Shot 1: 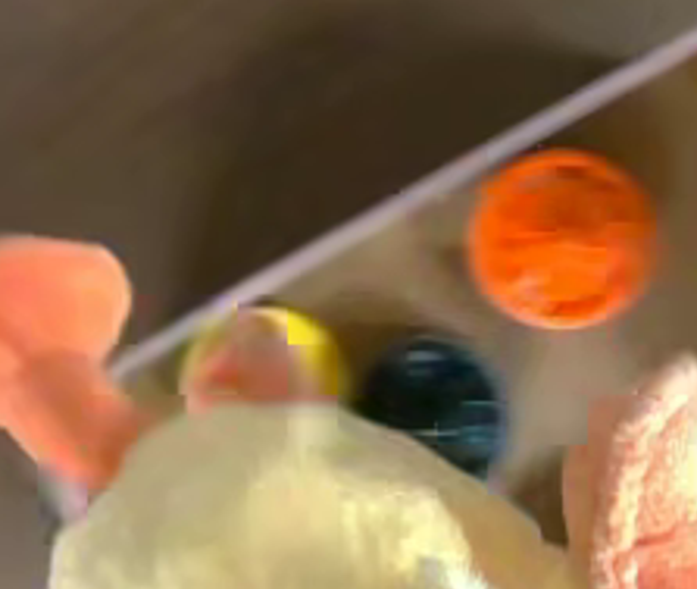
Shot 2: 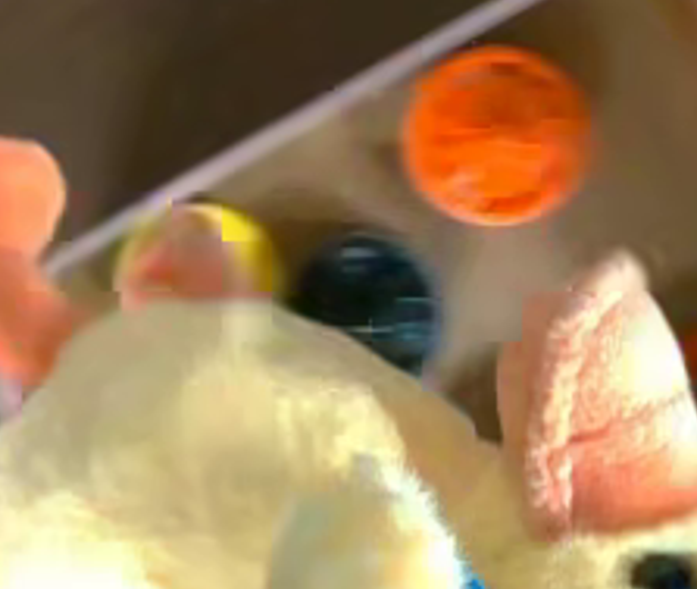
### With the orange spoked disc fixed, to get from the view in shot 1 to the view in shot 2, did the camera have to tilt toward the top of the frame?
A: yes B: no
B

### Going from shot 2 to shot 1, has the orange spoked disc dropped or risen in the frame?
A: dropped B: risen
A

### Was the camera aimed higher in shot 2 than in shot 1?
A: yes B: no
B

